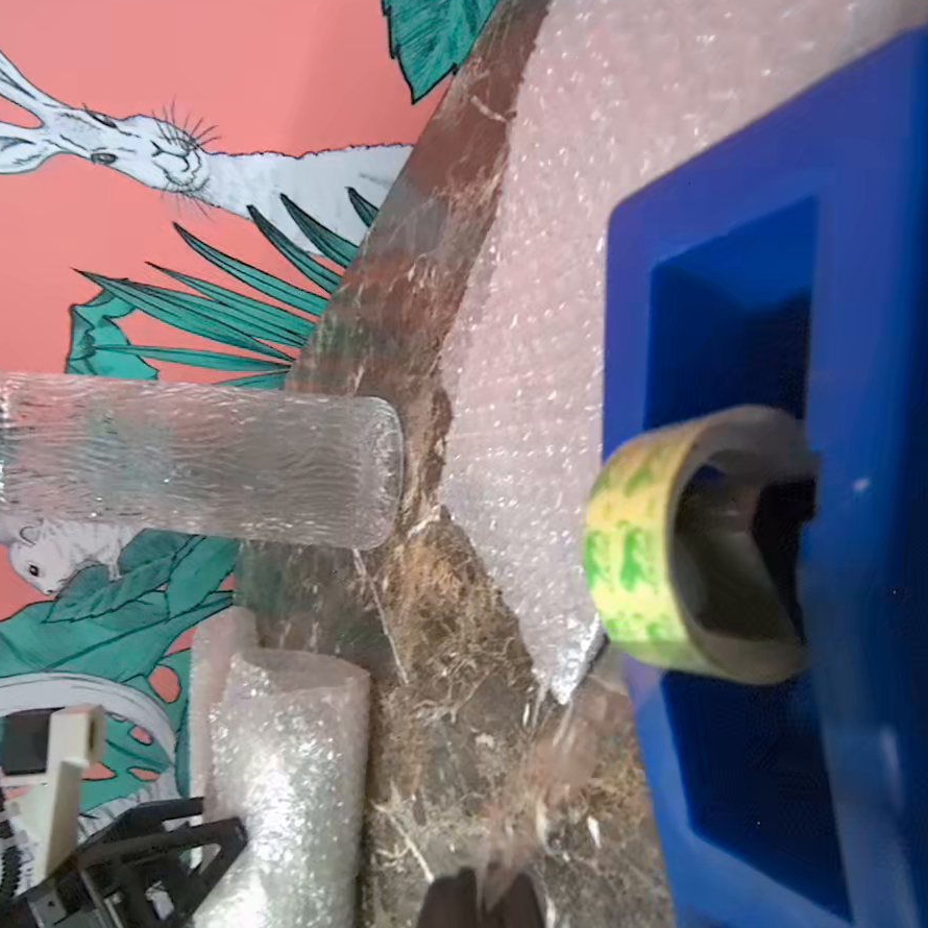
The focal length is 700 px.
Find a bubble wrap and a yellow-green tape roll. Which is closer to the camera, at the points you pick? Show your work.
Bubble wrap: pixel (286, 726), depth ≈ 38.2 cm
Yellow-green tape roll: pixel (668, 561), depth ≈ 9.2 cm
Compare the depths: 9.2 < 38.2
Closer: yellow-green tape roll
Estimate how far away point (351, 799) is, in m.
0.39
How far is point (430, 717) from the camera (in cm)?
34.1
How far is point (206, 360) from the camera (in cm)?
73.4
